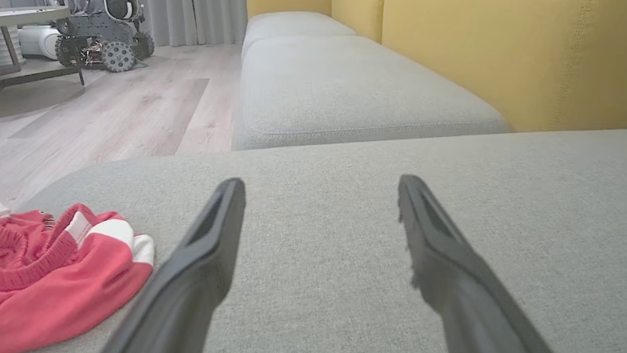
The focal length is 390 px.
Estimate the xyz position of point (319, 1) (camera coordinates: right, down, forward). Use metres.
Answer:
(0.046, -1.261, 2.733)

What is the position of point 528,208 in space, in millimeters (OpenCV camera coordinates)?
(214, 32, 385)

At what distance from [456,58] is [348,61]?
11.71 inches

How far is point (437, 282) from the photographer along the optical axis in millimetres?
82

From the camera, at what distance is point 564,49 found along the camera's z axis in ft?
2.27

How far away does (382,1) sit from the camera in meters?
1.68

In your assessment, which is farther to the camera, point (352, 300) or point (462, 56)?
point (462, 56)

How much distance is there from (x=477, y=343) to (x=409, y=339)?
0.22 metres

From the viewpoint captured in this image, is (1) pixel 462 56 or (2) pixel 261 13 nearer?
(1) pixel 462 56

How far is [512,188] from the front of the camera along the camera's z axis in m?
0.42

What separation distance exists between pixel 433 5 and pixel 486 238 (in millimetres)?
1045

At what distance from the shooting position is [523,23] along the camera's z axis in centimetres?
77.9

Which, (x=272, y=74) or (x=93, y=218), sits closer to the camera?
(x=93, y=218)

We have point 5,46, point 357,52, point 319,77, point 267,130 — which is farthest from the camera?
point 5,46

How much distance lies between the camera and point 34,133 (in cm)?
162.5

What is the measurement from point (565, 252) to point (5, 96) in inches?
104.61

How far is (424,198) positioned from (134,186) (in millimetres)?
434

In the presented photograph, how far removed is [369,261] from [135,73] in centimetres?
266.4

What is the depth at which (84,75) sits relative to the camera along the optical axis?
8.232ft

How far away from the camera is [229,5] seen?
3495 mm

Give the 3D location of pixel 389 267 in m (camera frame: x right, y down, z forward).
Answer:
(0.061, 0.073, 0.320)

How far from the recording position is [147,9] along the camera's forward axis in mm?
3400

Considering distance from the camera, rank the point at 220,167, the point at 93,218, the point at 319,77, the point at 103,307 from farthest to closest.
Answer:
the point at 319,77 > the point at 220,167 > the point at 93,218 > the point at 103,307
